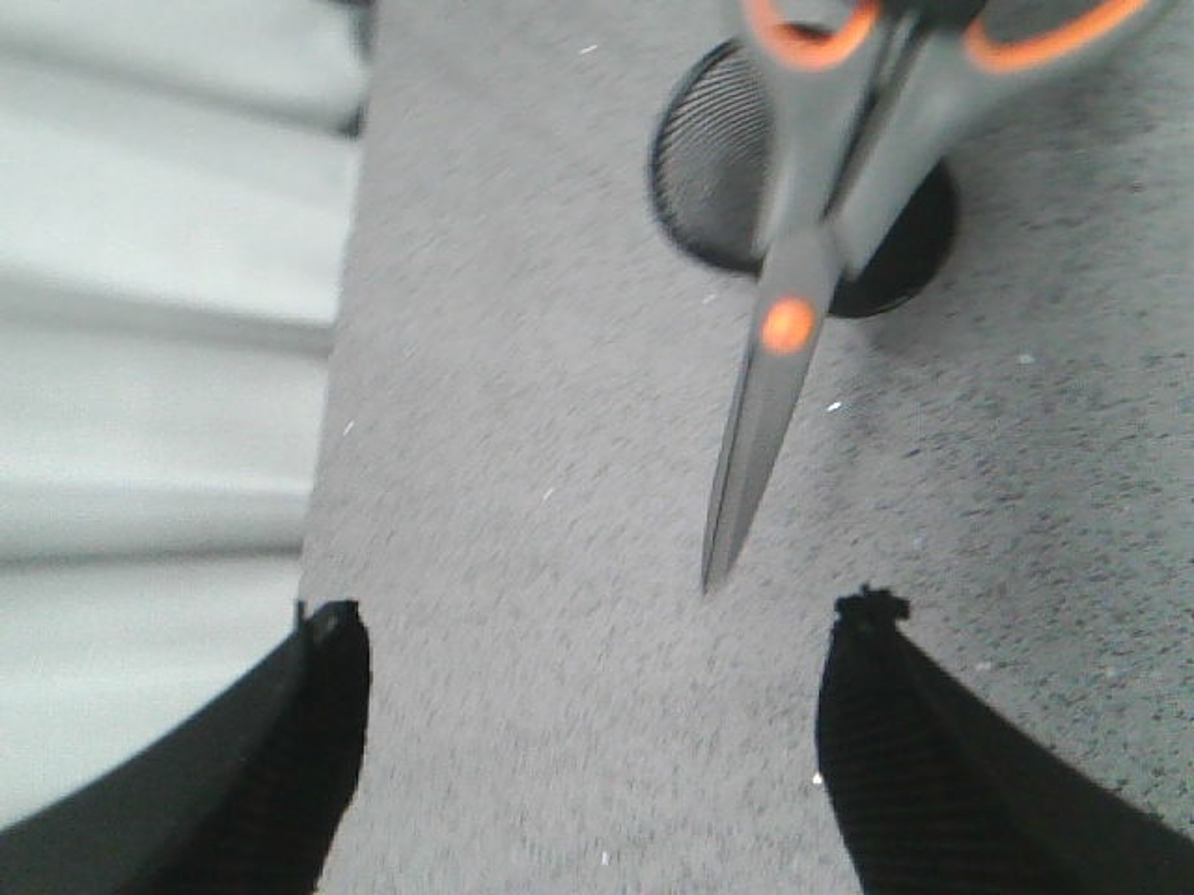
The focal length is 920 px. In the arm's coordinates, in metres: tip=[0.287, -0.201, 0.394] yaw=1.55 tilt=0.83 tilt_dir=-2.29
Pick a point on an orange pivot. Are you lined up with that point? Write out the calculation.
Orange pivot: pixel (790, 325)
Going straight down, the gripper lands at: (1074, 603)
Offset right in the picture: about -0.018 m
Offset up in the picture: about 0.066 m
Picture right, in the arm's axes = (cos(yaw), sin(yaw)) = (cos(1.55), sin(1.55)) = (0.021, 1.000)
Picture up, in the arm's axes = (-sin(yaw), cos(yaw)) = (-1.000, 0.021)
Move = offset right * picture right + offset up * picture up = -0.018 * (0.021, 1.000) + 0.066 * (-1.000, 0.021) = (-0.066, -0.017) m
New position = tip + move = (0.287, -0.201) + (-0.066, -0.017) = (0.221, -0.218) m
Distance to move = sqrt((-0.066)^2 + (-0.017)^2) = 0.068 m
Lined up (within 0.02 m)? 0.068 >= 0.02, so no
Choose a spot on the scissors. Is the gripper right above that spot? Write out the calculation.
Scissors: pixel (872, 97)
Going straight down, the gripper lands at: (1074, 603)
Offset right in the picture: about 0.008 m, ignoring height (the point only appears left of the landing spot because of the viewpoint)
Offset up in the picture: about 0.104 m
Picture right, in the arm's axes = (cos(yaw), sin(yaw)) = (cos(1.55), sin(1.55)) = (0.021, 1.000)
Picture up, in the arm's axes = (-sin(yaw), cos(yaw)) = (-1.000, 0.021)
Move = offset right * picture right + offset up * picture up = 0.008 * (0.021, 1.000) + 0.104 * (-1.000, 0.021) = (-0.104, 0.010) m
New position = tip + move = (0.287, -0.201) + (-0.104, 0.010) = (0.183, -0.191) m
Distance to move = sqrt((-0.104)^2 + 0.010^2) = 0.104 m
Lined up (within 0.02 m)? 0.104 >= 0.02, so no
